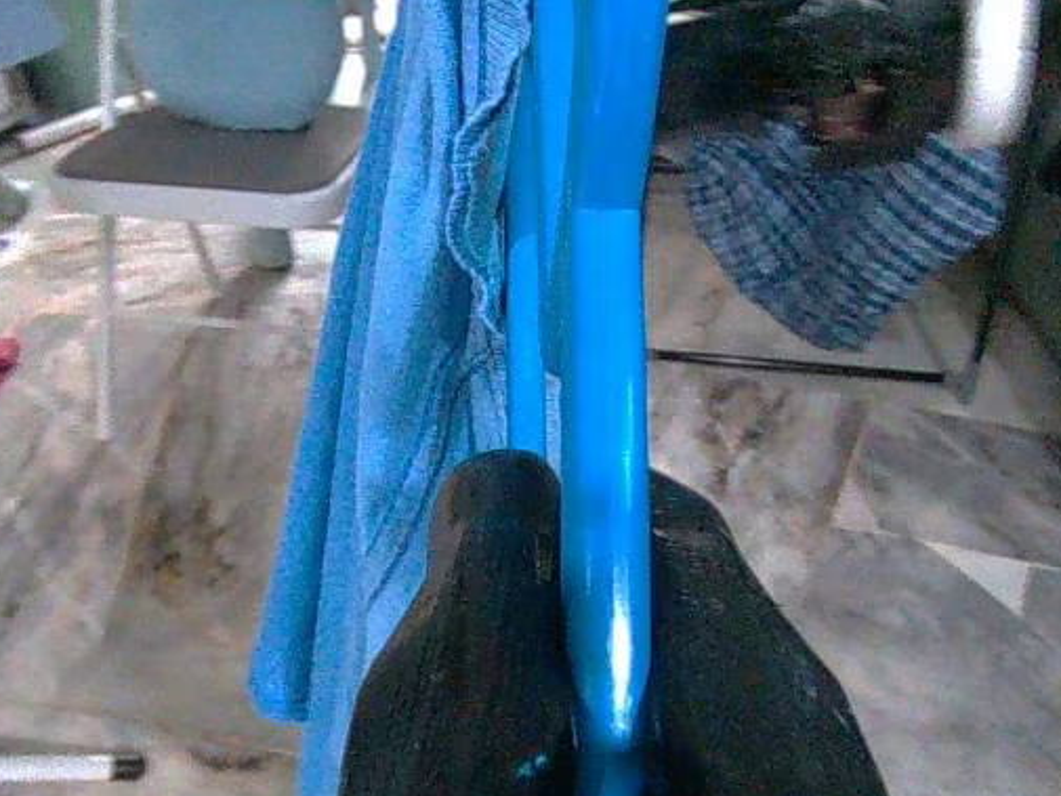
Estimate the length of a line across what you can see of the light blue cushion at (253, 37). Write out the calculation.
Actual span ≈ 26.2 cm
Endpoints: (131, 37), (341, 37)
Span in pixels = 341 - 131 = 210 px
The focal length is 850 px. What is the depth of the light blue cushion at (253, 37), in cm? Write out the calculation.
Depth = focal length * actual span / span in pixels = 850 * 26.2 / 210 = 106.0 cm
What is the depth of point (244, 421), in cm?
117.8
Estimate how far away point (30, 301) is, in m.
1.355
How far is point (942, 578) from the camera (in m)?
1.081
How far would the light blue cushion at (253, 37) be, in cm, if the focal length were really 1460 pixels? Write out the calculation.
Depth = focal length * actual span / span in pixels = 1460 * 26.2 / 210 = 182.2 cm
